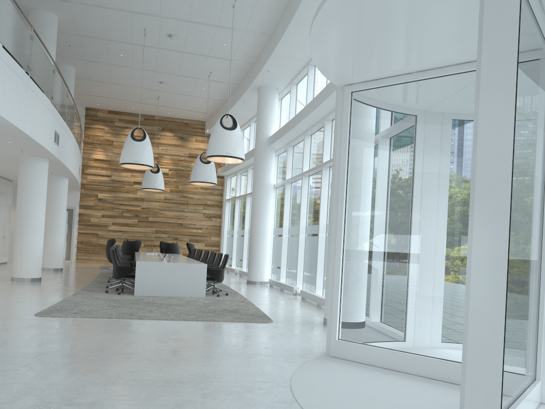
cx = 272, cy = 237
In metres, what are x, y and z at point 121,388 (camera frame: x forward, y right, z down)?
(3.86, -1.24, 1.24)

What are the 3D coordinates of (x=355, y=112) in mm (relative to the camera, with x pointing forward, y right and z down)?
(5390, 951, -1428)

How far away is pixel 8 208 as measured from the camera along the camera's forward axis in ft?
57.1

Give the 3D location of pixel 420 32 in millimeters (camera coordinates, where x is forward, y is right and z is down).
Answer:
(4035, 1267, -1752)

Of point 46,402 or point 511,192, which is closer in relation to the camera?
point 511,192

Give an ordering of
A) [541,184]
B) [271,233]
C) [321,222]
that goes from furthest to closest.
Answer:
[271,233] → [321,222] → [541,184]

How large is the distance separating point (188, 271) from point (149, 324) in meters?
3.44

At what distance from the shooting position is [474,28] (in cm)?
392

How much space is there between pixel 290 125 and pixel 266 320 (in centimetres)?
645

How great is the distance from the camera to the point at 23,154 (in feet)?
37.6

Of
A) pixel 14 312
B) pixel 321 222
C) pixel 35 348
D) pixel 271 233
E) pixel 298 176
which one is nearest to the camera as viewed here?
pixel 35 348

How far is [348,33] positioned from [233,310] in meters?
5.57

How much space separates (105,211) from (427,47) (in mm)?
18355

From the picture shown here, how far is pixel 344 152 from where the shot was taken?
541cm

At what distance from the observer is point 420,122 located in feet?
16.1

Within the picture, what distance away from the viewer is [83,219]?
798 inches

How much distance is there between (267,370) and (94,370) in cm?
162

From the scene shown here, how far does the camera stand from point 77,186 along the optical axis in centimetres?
1850

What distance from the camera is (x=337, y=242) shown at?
17.7 ft

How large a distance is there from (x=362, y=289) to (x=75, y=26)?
11331 millimetres

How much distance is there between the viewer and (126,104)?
64.0ft

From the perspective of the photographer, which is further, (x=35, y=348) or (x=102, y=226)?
(x=102, y=226)

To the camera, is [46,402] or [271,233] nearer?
[46,402]
